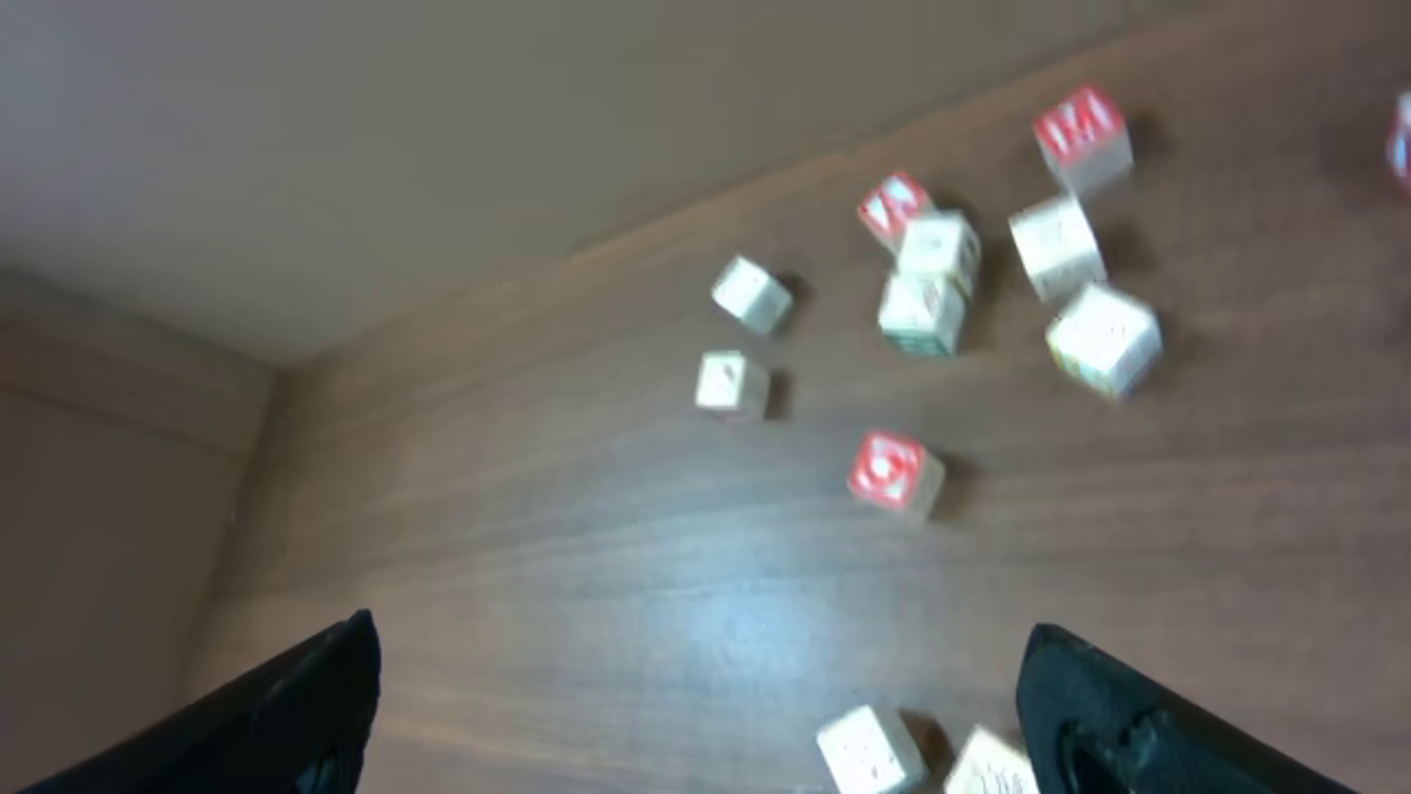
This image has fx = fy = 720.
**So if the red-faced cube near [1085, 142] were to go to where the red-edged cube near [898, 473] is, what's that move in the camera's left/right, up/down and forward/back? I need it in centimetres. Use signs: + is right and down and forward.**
[-8.9, 15.3, -0.3]

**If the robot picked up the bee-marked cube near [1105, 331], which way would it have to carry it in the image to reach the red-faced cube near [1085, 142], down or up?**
up

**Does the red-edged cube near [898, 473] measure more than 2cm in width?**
yep

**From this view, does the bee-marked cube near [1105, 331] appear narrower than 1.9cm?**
nope

